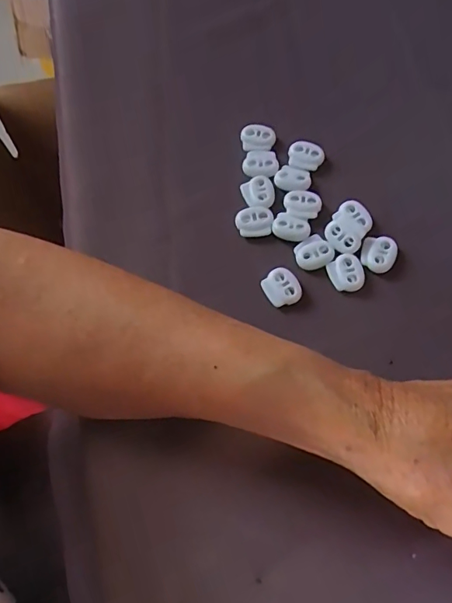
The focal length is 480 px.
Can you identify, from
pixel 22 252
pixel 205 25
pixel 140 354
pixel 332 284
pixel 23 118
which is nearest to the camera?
pixel 140 354

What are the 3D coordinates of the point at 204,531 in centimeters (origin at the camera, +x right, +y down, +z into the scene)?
(-1.0, 10.8, 22.5)

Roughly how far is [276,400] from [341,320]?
9.3 centimetres

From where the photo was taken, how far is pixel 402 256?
0.907 ft

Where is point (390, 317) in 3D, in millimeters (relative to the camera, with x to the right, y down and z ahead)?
(92, 9, 267)

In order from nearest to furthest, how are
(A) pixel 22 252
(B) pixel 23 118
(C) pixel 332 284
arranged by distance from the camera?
1. (A) pixel 22 252
2. (C) pixel 332 284
3. (B) pixel 23 118

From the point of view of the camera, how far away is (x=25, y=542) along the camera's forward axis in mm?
297

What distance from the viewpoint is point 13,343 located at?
209mm

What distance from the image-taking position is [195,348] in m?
0.20

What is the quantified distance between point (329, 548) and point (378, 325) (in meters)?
0.12

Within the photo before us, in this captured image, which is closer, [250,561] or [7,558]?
[250,561]

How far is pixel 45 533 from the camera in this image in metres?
0.30

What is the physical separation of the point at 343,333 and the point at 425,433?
96 mm

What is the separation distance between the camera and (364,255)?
0.27m

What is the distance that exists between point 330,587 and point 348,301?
0.462 feet

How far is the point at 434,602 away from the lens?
21.0 centimetres

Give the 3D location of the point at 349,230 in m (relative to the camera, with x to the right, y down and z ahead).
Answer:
(0.071, -0.041, 0.276)

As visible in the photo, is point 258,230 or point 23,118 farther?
point 23,118

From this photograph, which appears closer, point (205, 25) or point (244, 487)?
point (244, 487)

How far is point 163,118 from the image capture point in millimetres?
326

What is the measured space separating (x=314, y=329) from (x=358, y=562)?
0.11 m

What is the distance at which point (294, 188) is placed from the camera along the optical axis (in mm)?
293

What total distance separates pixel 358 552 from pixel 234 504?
2.37 inches
